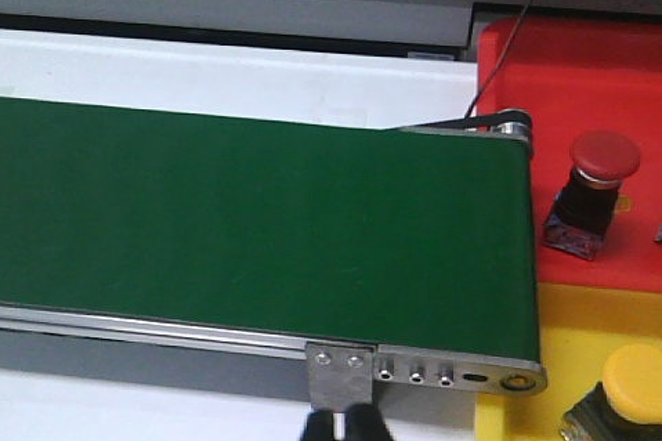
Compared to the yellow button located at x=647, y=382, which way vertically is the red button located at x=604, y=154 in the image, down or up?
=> up
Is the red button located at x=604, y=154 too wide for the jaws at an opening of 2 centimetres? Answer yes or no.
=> yes
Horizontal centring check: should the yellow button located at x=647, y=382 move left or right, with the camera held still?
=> left
